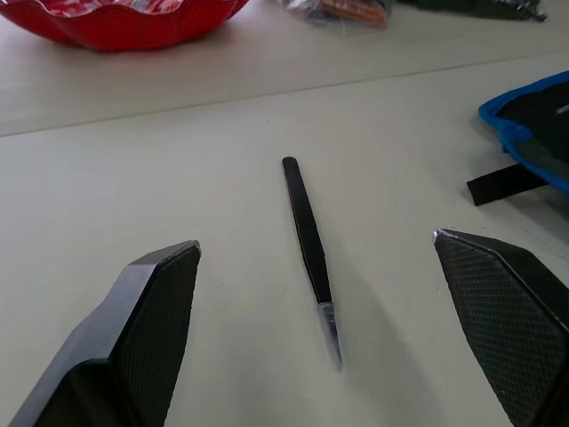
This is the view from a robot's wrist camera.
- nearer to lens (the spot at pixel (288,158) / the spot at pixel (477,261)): The spot at pixel (477,261).
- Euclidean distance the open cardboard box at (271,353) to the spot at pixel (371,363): Not visible.
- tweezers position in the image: (308,236)
